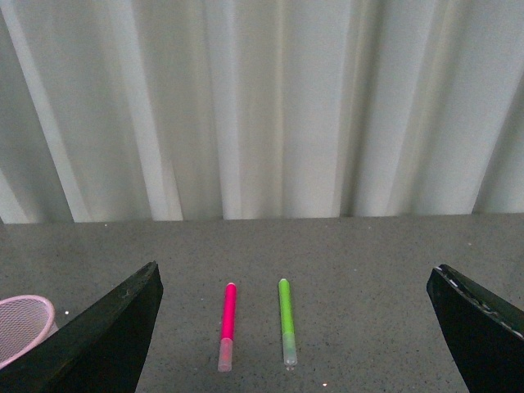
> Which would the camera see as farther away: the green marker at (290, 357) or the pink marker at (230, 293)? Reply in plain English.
Farther: the pink marker
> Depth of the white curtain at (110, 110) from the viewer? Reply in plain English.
Maybe 58.7cm.
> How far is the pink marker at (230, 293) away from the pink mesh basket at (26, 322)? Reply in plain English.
Just about 24.1cm.
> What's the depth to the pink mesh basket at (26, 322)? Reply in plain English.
Roughly 34.3cm from the viewpoint.
